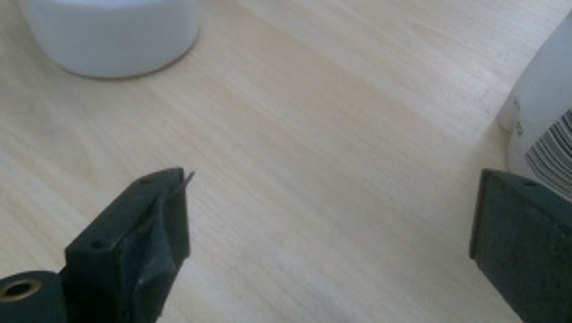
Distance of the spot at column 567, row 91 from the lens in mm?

149 mm.

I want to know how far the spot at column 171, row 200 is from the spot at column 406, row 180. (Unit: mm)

116 mm.

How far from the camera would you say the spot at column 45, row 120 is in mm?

179 mm.

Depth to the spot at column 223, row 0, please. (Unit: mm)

247 mm.

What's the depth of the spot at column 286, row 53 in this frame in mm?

222 mm.

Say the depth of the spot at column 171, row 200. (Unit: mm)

87 mm.

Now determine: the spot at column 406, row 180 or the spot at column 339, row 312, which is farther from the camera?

The spot at column 406, row 180.

